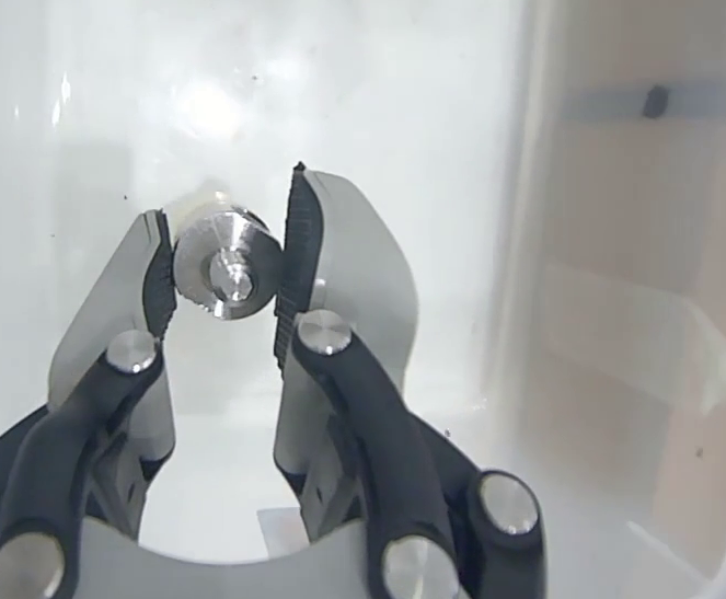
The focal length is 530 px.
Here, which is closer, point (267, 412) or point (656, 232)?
point (656, 232)

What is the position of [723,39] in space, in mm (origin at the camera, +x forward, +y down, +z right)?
(140, -65, 92)

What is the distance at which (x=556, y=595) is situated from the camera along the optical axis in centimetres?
15.5

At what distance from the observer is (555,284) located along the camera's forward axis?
201 mm

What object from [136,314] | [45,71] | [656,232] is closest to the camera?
[136,314]

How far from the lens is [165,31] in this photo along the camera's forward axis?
0.150 m

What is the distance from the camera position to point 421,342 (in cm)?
21.8

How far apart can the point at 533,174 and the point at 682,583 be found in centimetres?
12.9

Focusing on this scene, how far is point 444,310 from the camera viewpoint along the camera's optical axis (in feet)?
0.715

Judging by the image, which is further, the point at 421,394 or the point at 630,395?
the point at 421,394

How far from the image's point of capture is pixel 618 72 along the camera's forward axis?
0.169m

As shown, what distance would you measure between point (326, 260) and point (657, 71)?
120 mm

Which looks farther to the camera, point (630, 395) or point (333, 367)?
point (630, 395)

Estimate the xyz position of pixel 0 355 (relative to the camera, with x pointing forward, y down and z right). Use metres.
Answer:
(0.157, 0.020, -0.119)

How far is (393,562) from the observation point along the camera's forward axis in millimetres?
64

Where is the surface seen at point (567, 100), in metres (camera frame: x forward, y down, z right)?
(0.188, -0.068, 0.070)

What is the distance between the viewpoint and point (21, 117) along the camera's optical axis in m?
0.139

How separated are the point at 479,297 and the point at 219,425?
11.2 cm

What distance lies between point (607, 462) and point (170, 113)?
0.178 m

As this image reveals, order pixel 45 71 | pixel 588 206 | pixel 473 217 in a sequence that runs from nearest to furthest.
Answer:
pixel 45 71 → pixel 588 206 → pixel 473 217

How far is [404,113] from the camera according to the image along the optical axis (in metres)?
0.189

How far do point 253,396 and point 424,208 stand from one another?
0.311 feet

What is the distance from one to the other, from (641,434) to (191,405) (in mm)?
143
